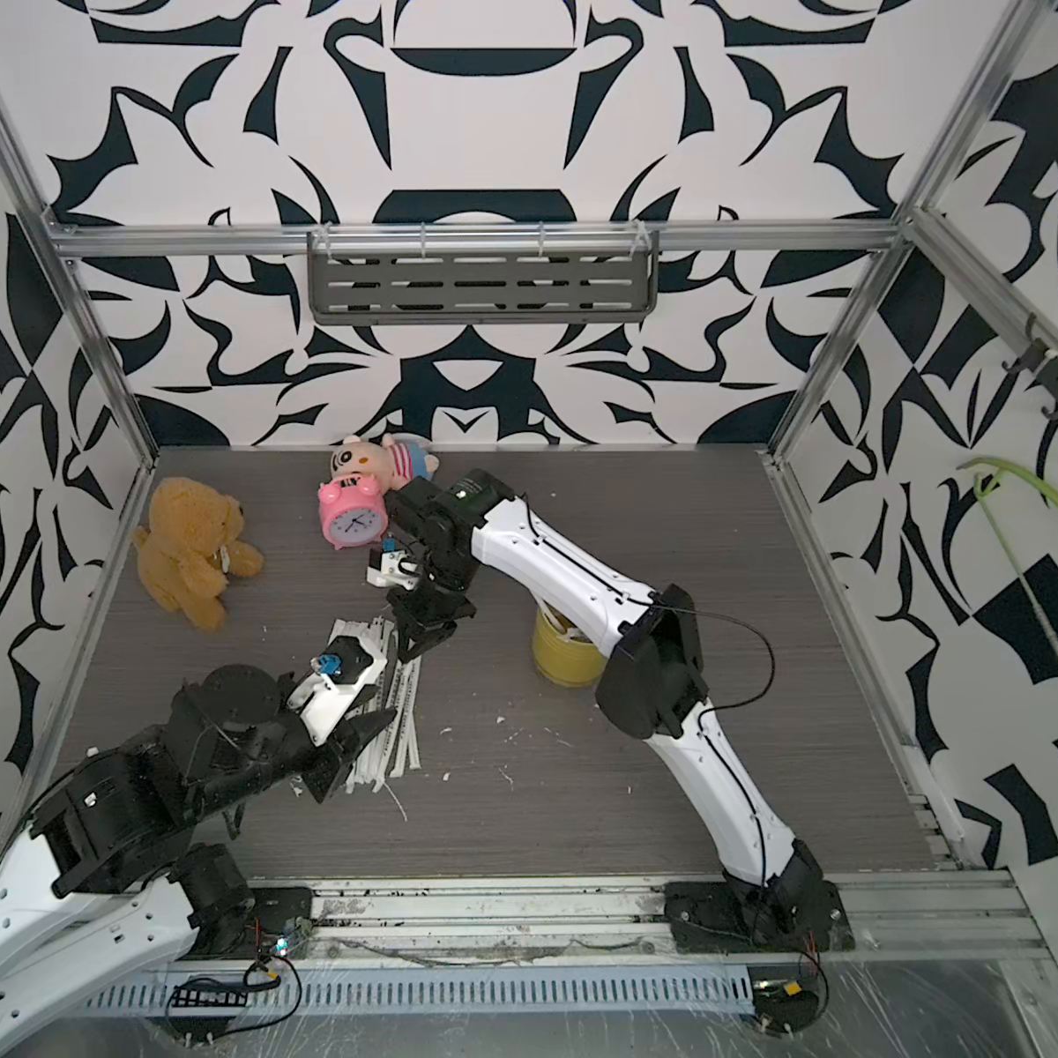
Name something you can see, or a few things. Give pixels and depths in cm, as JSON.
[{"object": "green plastic hanger", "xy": [981, 480], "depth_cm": 80.3}, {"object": "aluminium base rail", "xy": [983, 920], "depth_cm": 77.7}, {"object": "brown teddy bear", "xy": [189, 546], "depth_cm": 88.1}, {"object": "white cable duct", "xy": [299, 988], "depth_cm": 69.3}]
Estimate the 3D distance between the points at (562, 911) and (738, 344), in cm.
89.4
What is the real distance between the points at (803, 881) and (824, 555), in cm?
64.0
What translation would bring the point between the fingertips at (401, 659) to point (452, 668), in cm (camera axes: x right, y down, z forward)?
6.7, 3.8, 11.2
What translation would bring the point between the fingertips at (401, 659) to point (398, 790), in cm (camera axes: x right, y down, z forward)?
-0.4, 16.9, 0.7
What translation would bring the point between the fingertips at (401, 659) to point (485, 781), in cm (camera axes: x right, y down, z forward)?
10.7, 16.2, 1.7
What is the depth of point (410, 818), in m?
0.83
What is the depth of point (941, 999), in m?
0.71
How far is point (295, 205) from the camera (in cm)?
92.4
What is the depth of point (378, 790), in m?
0.85
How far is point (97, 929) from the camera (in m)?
0.58
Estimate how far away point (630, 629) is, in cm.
58.3
